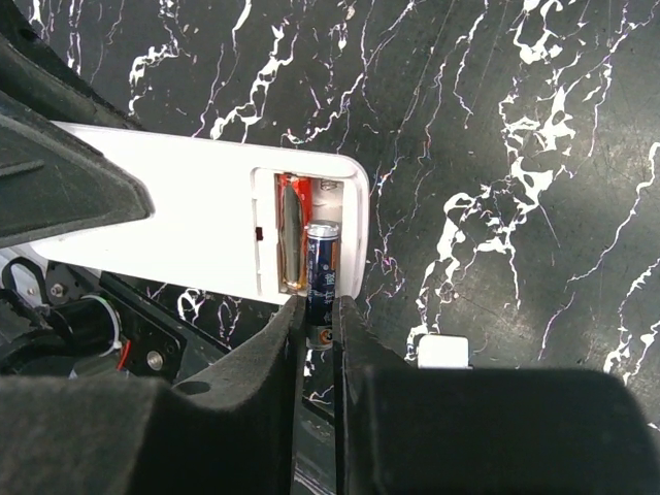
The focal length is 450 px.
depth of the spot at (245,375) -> Close to 8.0 cm.
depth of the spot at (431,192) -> Close to 32.3 cm.
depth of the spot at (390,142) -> Close to 33.1 cm.
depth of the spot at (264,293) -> Close to 15.5 cm.
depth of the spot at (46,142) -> Close to 14.0 cm.
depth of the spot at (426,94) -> Close to 31.5 cm.
